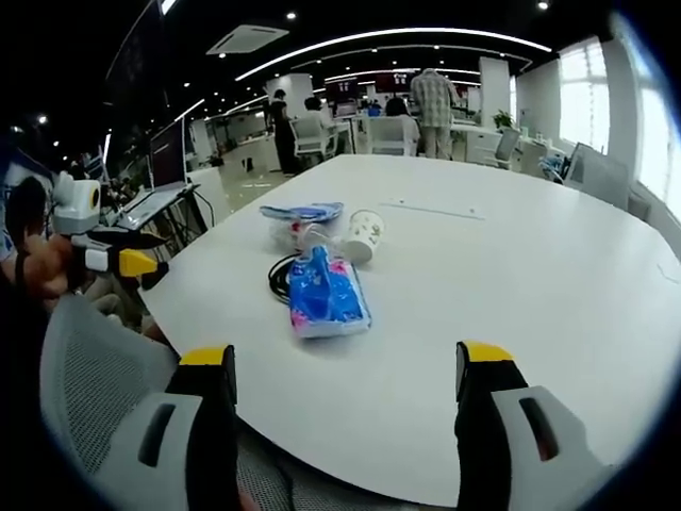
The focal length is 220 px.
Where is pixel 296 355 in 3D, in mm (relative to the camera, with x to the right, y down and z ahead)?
(-60, 130, 258)

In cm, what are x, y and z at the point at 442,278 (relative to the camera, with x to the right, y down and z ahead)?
(15.8, 4.3, 33.7)

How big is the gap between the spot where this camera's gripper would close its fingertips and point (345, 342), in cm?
15.3

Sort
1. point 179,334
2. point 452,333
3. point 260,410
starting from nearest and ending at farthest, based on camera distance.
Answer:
point 260,410 < point 452,333 < point 179,334

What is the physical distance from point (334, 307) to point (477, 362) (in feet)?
0.693

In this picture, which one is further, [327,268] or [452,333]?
[327,268]

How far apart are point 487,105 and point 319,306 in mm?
5720

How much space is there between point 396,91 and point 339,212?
2.953 metres

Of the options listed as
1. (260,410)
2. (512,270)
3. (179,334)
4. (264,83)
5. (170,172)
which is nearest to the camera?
(260,410)

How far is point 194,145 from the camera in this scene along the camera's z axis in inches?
172.32

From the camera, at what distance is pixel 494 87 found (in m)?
3.185

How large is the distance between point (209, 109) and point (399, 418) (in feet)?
22.826

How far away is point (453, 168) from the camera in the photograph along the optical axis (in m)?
0.825

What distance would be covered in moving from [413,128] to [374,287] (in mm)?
2476

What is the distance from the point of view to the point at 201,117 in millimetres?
4420

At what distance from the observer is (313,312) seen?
11.14 inches

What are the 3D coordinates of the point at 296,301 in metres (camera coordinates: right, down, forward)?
(-0.065, 0.069, 0.300)

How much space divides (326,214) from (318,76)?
640.7 cm

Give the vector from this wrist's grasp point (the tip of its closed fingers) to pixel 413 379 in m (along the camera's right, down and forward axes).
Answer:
(0.066, 0.087, 0.085)

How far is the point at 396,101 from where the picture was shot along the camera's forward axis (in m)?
2.203

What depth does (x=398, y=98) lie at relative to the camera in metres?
2.191

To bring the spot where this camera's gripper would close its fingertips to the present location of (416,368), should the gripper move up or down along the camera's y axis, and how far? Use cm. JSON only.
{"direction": "down", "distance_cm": 7.9}

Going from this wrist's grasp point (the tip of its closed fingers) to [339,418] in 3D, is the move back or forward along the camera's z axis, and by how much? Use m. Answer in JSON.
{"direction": "forward", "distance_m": 0.058}

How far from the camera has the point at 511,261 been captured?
340mm

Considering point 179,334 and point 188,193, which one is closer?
point 179,334

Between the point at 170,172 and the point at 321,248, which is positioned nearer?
the point at 321,248

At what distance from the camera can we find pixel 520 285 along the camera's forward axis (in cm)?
28.8
